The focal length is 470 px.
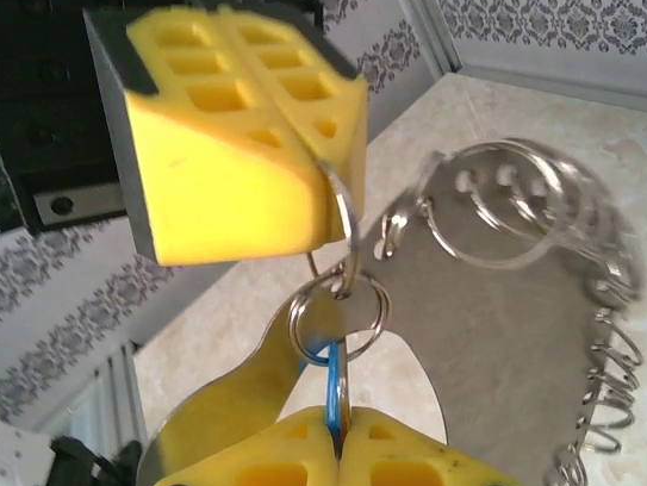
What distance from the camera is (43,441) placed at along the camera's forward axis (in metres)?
0.460

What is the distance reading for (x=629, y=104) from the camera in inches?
21.05

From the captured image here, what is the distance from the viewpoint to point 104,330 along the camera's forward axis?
77.3cm

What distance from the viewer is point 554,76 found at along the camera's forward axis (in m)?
0.647

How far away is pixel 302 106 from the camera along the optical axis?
90mm

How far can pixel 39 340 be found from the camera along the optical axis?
0.732 metres

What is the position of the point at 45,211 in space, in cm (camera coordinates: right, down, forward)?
(-8.1, -0.9, 13.9)

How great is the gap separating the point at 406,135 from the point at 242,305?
14.37 inches

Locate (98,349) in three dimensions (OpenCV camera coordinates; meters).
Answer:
(-0.375, 0.178, 0.782)

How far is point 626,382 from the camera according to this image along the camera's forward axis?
1.154 ft

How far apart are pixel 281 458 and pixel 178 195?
1.91 inches

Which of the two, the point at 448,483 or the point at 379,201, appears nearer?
the point at 448,483

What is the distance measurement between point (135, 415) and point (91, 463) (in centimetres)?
16.3

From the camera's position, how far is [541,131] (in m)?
0.581

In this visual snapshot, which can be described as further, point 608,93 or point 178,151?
point 608,93

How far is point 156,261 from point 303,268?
0.571m

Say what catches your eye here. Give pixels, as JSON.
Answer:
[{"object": "small split ring", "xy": [337, 310]}, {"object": "blue-headed key", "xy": [335, 384]}]

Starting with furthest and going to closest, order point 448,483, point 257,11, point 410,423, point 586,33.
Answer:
point 586,33, point 410,423, point 257,11, point 448,483
